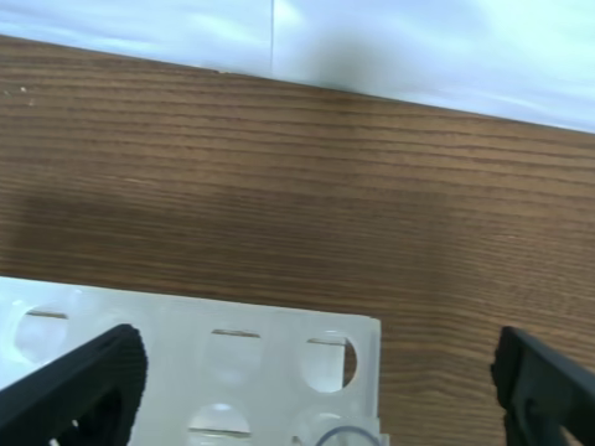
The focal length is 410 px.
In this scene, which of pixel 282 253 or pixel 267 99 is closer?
pixel 282 253

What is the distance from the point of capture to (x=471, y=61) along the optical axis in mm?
234

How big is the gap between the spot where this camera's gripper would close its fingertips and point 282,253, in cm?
13.5

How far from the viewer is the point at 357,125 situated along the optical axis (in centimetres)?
26.3

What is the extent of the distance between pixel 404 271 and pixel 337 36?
0.466 ft

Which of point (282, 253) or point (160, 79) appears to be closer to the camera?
point (282, 253)

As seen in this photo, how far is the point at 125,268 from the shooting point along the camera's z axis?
0.732ft

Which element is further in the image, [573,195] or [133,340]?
[573,195]

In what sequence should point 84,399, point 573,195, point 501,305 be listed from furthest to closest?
point 573,195 → point 501,305 → point 84,399

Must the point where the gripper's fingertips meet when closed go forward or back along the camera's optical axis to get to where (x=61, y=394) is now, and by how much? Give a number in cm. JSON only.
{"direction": "back", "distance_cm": 2.7}

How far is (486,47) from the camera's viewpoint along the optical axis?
0.734ft

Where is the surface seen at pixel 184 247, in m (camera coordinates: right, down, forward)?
(-0.063, 0.013, 0.229)

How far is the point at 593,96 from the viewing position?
0.243 m

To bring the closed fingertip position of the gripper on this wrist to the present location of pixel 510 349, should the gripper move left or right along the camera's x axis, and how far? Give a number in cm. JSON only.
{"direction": "right", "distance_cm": 4.1}

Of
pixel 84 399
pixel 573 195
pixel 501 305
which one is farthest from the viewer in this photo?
pixel 573 195

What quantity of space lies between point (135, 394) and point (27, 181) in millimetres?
194

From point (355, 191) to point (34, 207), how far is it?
0.183 metres

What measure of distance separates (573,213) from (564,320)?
7.0cm

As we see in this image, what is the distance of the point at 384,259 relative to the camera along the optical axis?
0.232 metres

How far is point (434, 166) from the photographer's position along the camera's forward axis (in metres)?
0.255

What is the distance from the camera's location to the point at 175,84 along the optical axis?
0.874 ft

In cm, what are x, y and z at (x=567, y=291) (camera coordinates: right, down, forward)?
(16.0, 4.1, 22.9)

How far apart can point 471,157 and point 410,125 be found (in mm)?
45

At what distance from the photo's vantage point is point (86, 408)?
77 millimetres

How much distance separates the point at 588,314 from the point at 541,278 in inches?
1.29

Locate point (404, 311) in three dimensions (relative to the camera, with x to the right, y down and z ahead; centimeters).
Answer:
(6.0, 4.9, 22.2)

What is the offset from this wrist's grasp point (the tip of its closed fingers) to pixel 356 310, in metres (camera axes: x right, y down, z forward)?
(0.027, 0.018, 0.123)
